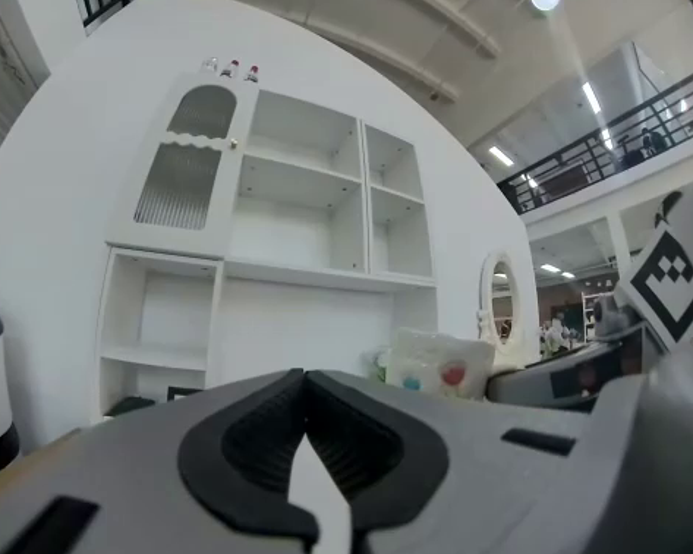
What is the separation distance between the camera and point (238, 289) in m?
0.701

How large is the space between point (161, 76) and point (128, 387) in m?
1.419

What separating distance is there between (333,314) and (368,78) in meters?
1.732

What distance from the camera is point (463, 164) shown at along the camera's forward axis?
1647 mm

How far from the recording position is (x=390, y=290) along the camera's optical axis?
2.982 feet

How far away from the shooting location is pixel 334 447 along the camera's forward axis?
8.6 cm

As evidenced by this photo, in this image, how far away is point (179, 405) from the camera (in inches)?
2.40

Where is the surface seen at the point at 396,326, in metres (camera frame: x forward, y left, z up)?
(0.957, -0.217, -0.212)

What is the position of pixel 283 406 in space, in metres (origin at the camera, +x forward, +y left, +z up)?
(0.085, 0.025, -0.056)

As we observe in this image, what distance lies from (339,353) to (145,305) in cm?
71.5

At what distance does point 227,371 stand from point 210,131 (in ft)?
2.512

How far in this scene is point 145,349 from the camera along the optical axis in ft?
1.427

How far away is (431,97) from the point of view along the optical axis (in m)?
4.924

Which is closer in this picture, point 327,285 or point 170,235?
point 170,235

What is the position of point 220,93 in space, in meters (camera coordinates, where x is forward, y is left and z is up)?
(0.516, 0.393, 0.614)

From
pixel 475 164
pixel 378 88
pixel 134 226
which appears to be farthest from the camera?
pixel 475 164

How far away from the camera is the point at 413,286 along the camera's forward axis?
79.5 centimetres

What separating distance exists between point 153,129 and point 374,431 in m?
0.794

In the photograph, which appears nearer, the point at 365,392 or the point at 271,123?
the point at 365,392

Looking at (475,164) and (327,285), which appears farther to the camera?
(475,164)

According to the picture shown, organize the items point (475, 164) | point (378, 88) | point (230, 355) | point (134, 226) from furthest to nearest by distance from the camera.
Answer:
1. point (475, 164)
2. point (378, 88)
3. point (230, 355)
4. point (134, 226)

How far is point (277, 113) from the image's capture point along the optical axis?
0.715m

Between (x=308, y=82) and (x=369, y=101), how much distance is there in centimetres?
44.0
